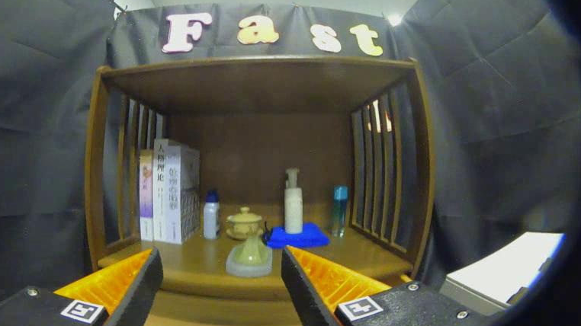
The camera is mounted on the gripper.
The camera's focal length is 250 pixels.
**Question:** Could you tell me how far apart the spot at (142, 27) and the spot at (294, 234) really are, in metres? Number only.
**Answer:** 1.394

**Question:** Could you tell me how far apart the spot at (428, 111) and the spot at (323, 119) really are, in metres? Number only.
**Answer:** 0.378

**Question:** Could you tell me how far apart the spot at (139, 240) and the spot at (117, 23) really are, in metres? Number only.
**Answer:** 1.371

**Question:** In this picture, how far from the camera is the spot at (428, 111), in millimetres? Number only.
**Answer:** 364

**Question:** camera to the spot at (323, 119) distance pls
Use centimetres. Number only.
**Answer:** 71.2

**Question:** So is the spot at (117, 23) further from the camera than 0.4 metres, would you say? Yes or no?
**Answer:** yes

